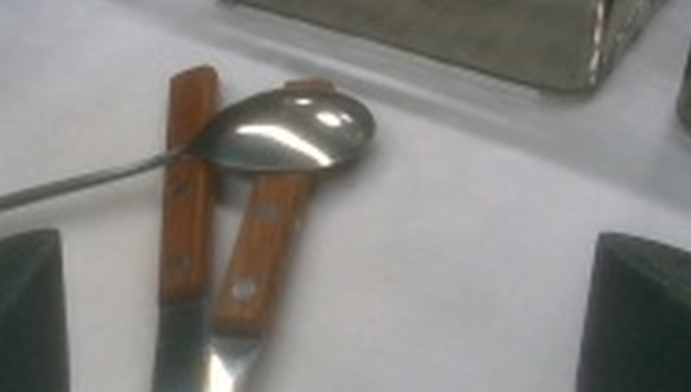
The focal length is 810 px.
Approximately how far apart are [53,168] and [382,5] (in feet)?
0.386

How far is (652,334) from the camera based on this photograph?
0.290ft

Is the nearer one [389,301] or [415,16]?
[389,301]

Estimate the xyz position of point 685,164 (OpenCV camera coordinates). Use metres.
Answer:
(0.089, -0.008, 0.225)

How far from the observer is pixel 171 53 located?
0.291 meters

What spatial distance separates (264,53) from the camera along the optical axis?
28.4 centimetres

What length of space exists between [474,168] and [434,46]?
0.050 meters

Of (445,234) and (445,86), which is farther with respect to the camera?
(445,86)

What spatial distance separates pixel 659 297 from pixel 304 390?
112 mm

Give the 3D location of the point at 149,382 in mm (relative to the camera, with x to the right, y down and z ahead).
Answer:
(-48, 45, 190)

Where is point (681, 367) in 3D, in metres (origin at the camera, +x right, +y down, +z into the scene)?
(0.033, 0.017, 0.084)

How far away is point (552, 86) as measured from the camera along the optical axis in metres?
0.246

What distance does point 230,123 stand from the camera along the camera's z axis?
0.233 meters

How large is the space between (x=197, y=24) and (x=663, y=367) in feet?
0.811

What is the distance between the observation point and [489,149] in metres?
0.236

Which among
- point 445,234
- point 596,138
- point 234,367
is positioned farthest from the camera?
point 596,138

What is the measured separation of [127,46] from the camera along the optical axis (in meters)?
0.297

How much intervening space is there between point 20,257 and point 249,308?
0.104 metres

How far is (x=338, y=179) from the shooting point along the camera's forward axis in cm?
23.4

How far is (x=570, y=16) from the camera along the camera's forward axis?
9.01 inches

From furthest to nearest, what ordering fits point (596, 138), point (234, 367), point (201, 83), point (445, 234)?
point (201, 83) > point (596, 138) > point (445, 234) > point (234, 367)

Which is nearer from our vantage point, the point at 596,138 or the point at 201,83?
the point at 596,138

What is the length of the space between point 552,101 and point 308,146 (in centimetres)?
7.5
